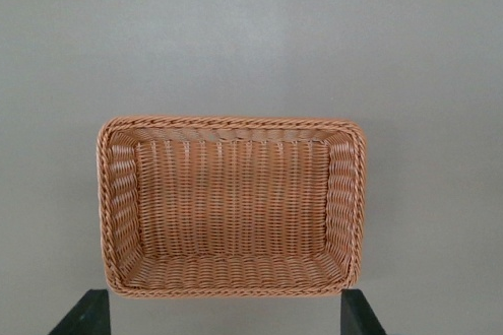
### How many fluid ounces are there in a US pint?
There are 16 US fluid ounces in a US pint.

### Please estimate the fingertips' distance from the brown basket at pixel (233, 126). Report lengths in cm.
34.2 cm

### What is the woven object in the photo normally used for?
It is normally used for holding or carrying things such as bread, fruit or small household items.

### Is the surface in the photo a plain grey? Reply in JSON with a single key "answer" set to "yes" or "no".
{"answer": "yes"}

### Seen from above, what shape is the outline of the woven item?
A rectangle with rounded corners

